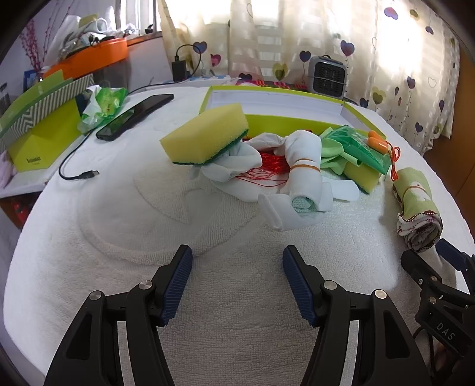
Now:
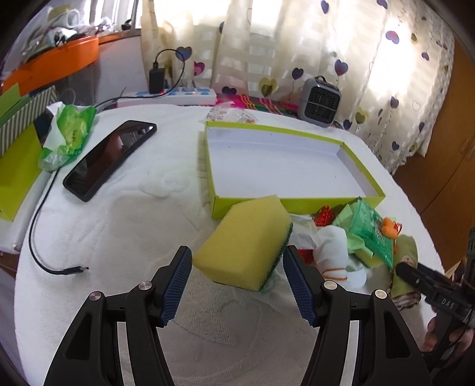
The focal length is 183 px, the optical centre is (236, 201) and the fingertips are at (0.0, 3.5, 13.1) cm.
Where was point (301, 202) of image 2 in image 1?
[279, 122]
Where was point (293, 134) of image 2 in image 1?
[290, 93]
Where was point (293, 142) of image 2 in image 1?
[292, 101]
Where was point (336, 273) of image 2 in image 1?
[305, 163]
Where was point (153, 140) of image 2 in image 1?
[171, 103]
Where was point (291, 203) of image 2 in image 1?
[268, 123]
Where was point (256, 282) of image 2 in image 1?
[202, 153]
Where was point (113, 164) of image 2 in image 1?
[136, 117]
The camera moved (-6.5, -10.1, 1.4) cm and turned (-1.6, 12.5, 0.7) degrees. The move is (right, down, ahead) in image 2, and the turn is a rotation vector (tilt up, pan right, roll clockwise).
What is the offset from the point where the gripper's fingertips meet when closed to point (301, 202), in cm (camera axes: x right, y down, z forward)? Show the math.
In image 1: (279, 122)
Lens distortion: too large to triangulate
Depth by eye ≈ 19.0 cm
Right of the camera ≈ 7.1 cm
Down from the camera ≈ 0.1 cm
Offset = (right, down, depth) - fingertips = (7.1, 0.1, 19.0) - (0.0, 3.5, 13.1) = (7.1, -3.4, 5.9) cm
If I closed now, would that point be between the fingertips? no
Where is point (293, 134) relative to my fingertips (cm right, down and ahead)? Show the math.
In image 1: (290, 93)
Lens distortion: too large to triangulate
Depth by eye ≈ 29.7 cm
Right of the camera ≈ 10.0 cm
Down from the camera ≈ -11.9 cm
Offset = (right, down, depth) - fingertips = (10.0, -11.9, 29.7) - (0.0, 3.5, 13.1) = (10.0, -15.4, 16.6) cm
If I closed now, would that point be between the fingertips? no
